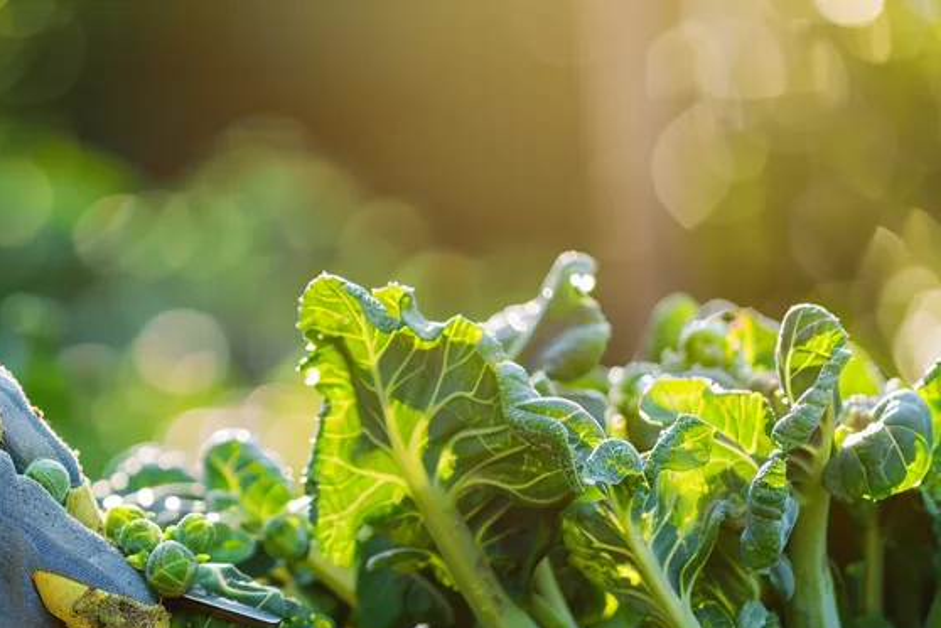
Could you tell me whether the green leaf near (429, 431) would fit into a gap 12 cm wide? Write 1 for yes and 0 for no.
=> 1
Along the viewing direction, how far away is the green leaf near (429, 431) in centimetres? Number only.
=> 60.2
